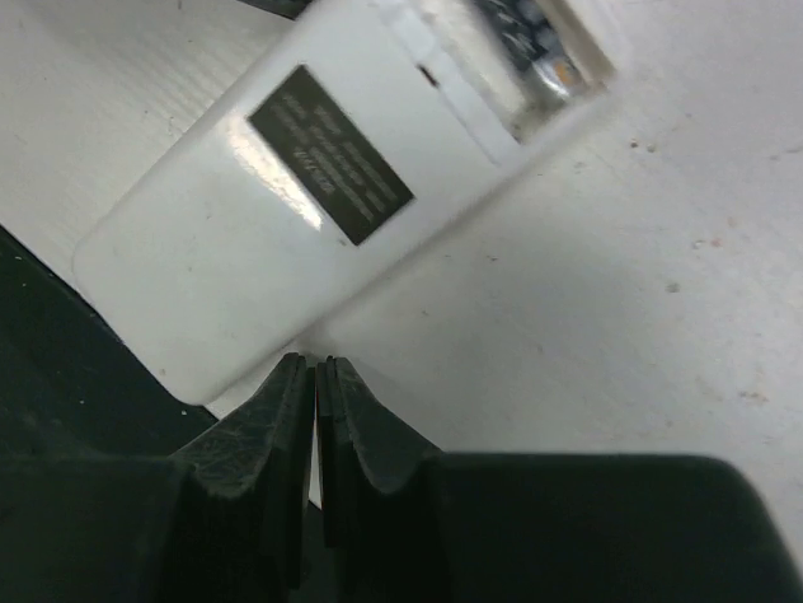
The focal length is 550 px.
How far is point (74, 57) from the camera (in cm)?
14.3
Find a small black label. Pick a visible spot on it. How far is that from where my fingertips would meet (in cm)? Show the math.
Where the fingertips would meet: at (313, 364), depth ~ 14.9 cm
Small black label: at (300, 122), depth ~ 11.7 cm
Forward = object depth - fingertip depth = 11.7 - 14.9 = -3.2 cm
Right of the fingertips ~ -0.2 cm
Down from the fingertips ~ -5.5 cm
Total distance = sqrt(forward**2 + right**2 + down**2) = sqrt((-3.2)**2 + (-0.2)**2 + (-5.5)**2) = 6.4 cm
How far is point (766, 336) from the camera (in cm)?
12.7
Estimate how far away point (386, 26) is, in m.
0.109
